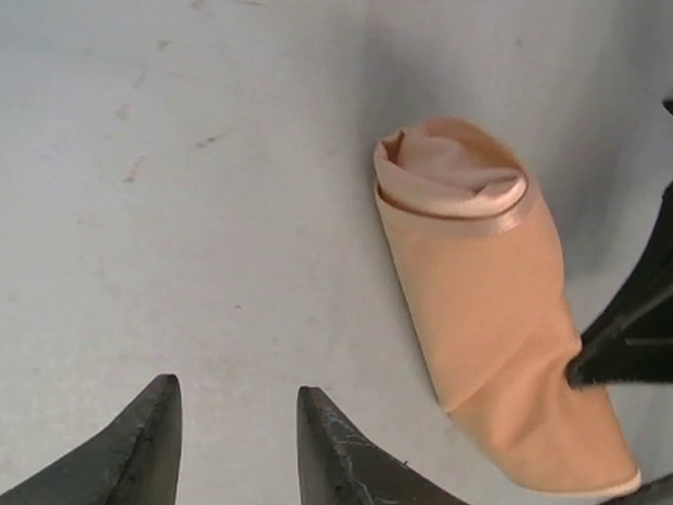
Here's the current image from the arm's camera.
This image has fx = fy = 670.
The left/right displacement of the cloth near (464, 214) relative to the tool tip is 9.5 centimetres to the right.
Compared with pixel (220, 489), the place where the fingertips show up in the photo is higher.
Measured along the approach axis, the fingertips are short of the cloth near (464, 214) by 12.8 centimetres.
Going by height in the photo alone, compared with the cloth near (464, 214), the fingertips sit lower.
